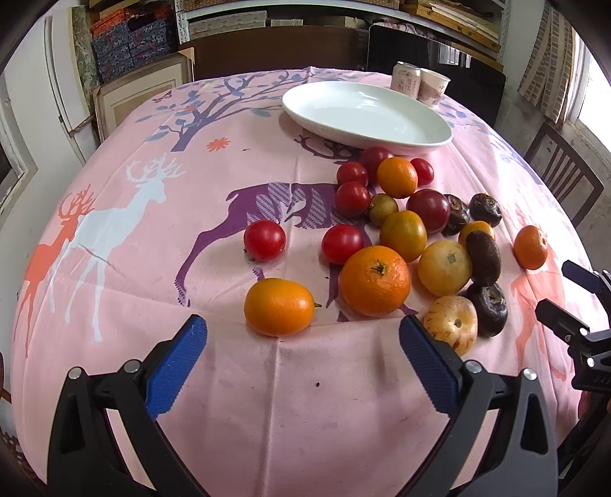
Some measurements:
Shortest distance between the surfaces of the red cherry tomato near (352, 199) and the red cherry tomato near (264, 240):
5.1 cm
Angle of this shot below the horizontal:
55°
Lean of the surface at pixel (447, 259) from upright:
82°
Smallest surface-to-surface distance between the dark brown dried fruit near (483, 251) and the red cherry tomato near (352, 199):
8.0 cm
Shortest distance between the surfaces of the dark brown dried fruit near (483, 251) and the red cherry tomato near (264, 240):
12.8 cm
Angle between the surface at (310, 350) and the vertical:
90°
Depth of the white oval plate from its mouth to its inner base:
3.4 cm
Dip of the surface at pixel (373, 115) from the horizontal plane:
2°
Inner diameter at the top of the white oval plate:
23.9 cm
